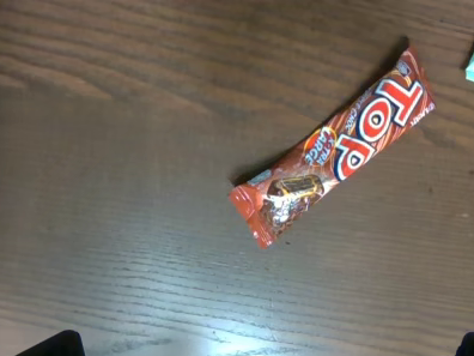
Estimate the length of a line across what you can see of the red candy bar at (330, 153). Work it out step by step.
Physical size ≈ 17.0 cm
Edge pixels: (247, 221), (426, 76)
Size in pixels = sqrt((426 - 247)^2 + (221 - 76)^2) = 230 px
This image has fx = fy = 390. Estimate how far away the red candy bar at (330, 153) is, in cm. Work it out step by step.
Depth = focal length * physical size / size in pixels = 390 * 17.0 / 230 = 28.8 cm
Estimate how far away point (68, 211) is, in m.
0.293
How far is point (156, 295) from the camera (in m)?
0.309
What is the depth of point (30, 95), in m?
0.279
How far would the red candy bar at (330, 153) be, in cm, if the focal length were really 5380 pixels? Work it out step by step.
Depth = focal length * physical size / size in pixels = 5380 * 17.0 / 230 = 397.7 cm
